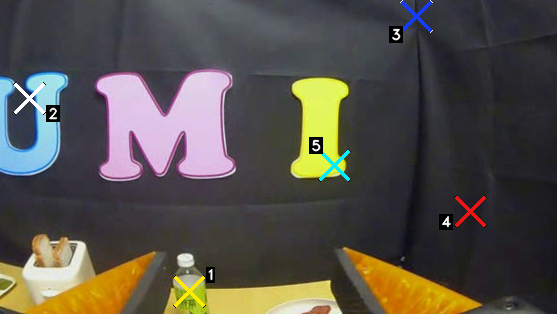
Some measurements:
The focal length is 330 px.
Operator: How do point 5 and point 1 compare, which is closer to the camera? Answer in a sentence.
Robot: It looks like point 1 is nearer.
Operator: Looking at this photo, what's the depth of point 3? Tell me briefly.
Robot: 92.2 cm, roughly.
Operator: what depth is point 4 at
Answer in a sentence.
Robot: It's 78.8 cm away.
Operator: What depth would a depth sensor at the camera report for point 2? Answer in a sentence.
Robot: The depth is 68.5 cm.
